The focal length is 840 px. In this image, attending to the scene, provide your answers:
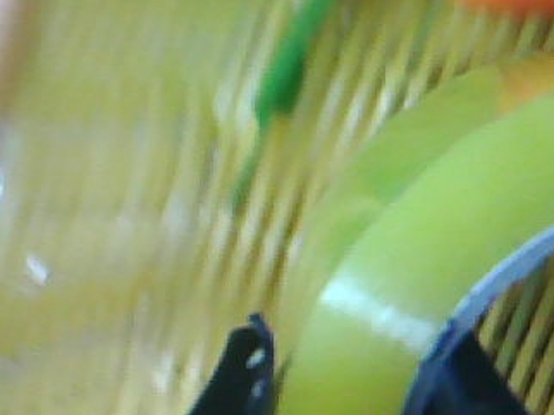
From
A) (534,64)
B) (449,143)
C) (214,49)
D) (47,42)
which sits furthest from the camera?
(214,49)

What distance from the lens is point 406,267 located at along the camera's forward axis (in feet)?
0.295

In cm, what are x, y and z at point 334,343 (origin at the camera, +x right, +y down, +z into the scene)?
(0.6, 1.5, 9.2)

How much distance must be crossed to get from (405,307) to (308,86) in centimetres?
10.4

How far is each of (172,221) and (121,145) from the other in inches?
0.95

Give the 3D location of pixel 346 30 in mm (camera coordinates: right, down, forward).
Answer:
(16, -40, 185)

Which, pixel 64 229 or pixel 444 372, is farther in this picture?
pixel 64 229

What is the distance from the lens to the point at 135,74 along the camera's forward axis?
6.76 inches

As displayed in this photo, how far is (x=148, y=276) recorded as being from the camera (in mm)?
188

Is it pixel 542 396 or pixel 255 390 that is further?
pixel 542 396

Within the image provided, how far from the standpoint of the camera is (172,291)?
0.633ft

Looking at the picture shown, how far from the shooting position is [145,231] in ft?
0.600

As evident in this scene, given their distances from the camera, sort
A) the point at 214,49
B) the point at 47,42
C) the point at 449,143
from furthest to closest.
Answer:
1. the point at 214,49
2. the point at 47,42
3. the point at 449,143

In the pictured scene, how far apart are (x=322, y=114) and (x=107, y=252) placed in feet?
0.181

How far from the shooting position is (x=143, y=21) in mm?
171

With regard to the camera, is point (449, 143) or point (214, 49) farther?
point (214, 49)

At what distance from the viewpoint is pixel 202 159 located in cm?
18.8

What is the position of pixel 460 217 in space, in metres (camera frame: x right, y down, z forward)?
(0.019, 0.001, 0.089)

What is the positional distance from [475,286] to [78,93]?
9.8 centimetres

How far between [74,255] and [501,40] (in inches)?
3.99

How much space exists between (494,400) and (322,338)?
0.065ft

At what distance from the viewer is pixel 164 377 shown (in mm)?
196

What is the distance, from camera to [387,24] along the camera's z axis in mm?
184
